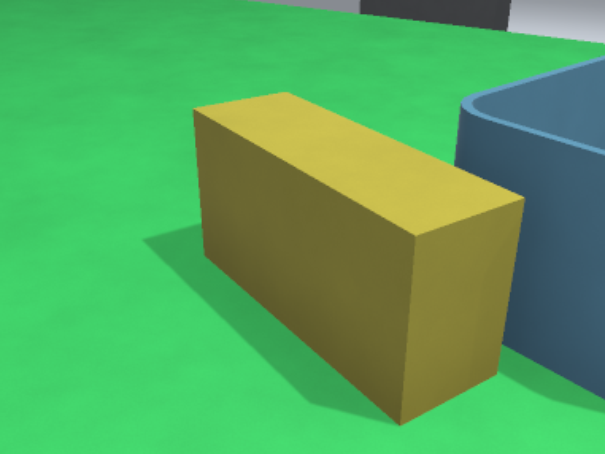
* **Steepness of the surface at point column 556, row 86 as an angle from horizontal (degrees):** 90
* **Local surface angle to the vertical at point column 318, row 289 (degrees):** 0
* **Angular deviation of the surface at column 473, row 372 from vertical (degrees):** 0
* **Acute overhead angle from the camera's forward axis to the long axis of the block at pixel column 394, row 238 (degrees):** 34
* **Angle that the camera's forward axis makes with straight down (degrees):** 63
